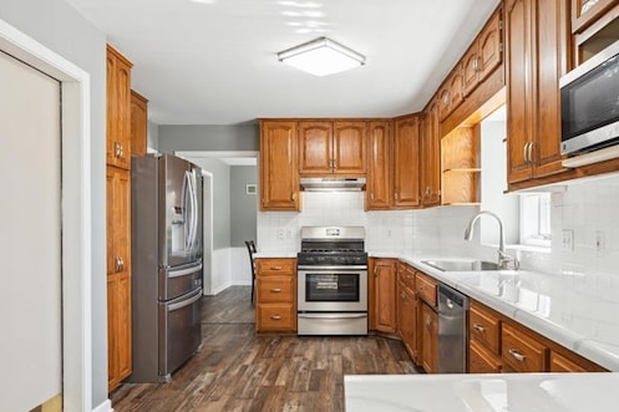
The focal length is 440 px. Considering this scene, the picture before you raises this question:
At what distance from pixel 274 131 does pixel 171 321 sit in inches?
91.4

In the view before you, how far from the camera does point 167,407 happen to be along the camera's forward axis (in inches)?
112

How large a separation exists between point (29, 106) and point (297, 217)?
3083 mm

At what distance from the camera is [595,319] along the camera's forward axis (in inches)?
51.7

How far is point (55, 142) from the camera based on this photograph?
256 cm

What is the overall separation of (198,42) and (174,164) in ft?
3.18

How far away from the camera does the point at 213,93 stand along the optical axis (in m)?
3.98

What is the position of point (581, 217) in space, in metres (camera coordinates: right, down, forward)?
(1.31, 0.05, 2.04)

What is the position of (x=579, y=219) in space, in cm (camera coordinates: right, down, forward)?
(131, 7, 205)

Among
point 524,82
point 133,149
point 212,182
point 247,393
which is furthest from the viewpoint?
point 212,182

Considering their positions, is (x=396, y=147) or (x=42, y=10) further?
(x=396, y=147)

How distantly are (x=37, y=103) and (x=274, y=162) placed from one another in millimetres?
2596

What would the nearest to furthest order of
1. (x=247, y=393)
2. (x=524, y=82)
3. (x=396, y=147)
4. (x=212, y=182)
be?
(x=524, y=82) → (x=247, y=393) → (x=396, y=147) → (x=212, y=182)

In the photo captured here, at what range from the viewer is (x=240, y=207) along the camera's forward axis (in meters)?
8.53

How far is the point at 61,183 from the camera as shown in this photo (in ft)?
8.47

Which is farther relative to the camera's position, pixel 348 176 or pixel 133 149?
pixel 348 176

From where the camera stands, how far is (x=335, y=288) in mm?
4510

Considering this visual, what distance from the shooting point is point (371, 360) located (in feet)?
12.2

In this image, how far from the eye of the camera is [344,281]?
451 cm

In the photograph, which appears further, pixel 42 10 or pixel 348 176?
pixel 348 176

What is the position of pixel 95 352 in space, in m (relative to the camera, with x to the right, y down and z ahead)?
(-1.26, 0.87, 2.67)

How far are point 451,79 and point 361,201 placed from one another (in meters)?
2.04

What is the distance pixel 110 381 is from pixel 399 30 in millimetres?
2884
